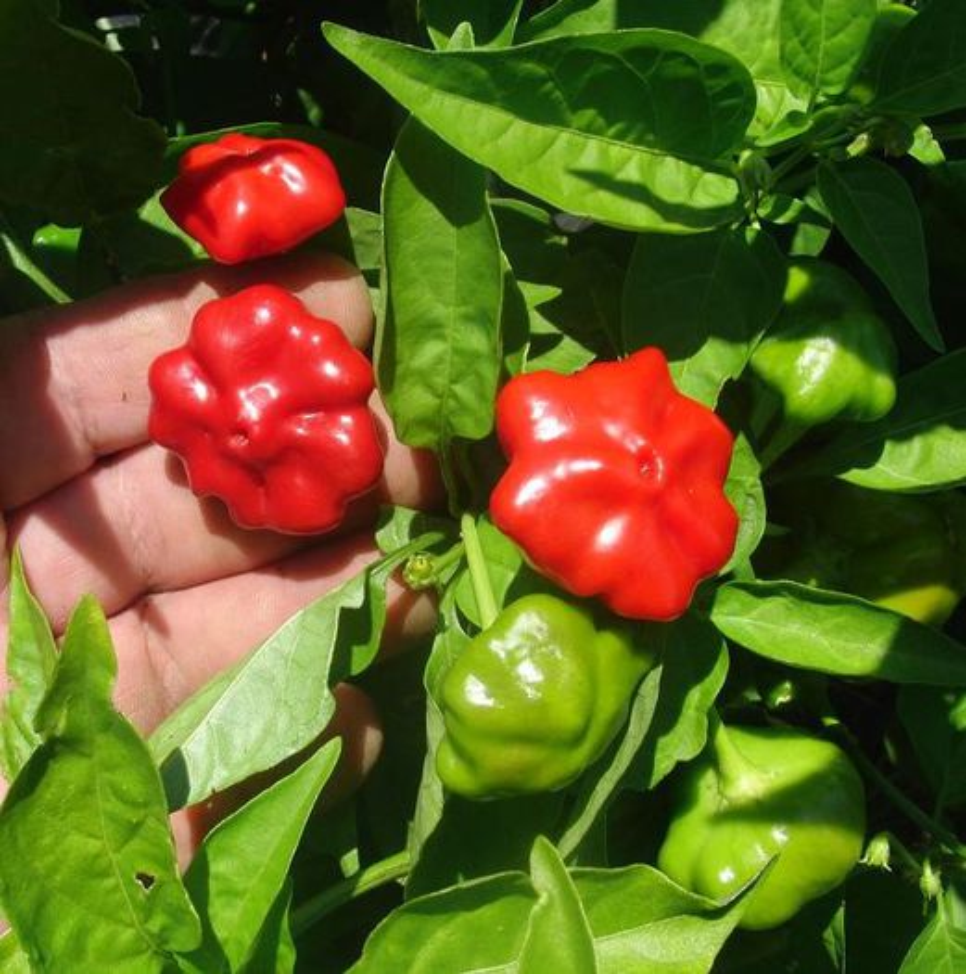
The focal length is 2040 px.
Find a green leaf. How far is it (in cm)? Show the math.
Position in the image: (584, 117)
Edge pixels: (329, 39), (729, 151)
Apparent size = √((729 - 329)² + (151 - 39)²) = 415 px
Actual size ≈ 5.9 cm
Distance from the camera = focal length × actual size / apparent size = 2040 × 5.9 / 415 = 29.0 cm
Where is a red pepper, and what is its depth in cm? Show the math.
Position in the image: (616, 483)
Edge pixels: (538, 371), (690, 600)
Apparent size = √((690 - 538)² + (600 - 371)²) = 275 px
Actual size ≈ 4.2 cm
Distance from the camera = focal length × actual size / apparent size = 2040 × 4.2 / 275 = 31.2 cm
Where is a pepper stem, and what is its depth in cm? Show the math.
Position in the image: (479, 572)
Edge pixels: (466, 514), (490, 626)
Apparent size = √((490 - 466)² + (626 - 514)²) = 115 px
Actual size ≈ 1.8 cm
Distance from the camera = focal length × actual size / apparent size = 2040 × 1.8 / 115 = 31.9 cm
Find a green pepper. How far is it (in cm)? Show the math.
Position in the image: (534, 700)
Edge pixels: (444, 783), (616, 626)
Apparent size = √((616 - 444)² + (783 - 626)²) = 233 px
Actual size ≈ 3.4 cm
Distance from the camera = focal length × actual size / apparent size = 2040 × 3.4 / 233 = 29.8 cm
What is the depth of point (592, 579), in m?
0.309
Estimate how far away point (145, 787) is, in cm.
26.8
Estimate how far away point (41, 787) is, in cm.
26.4
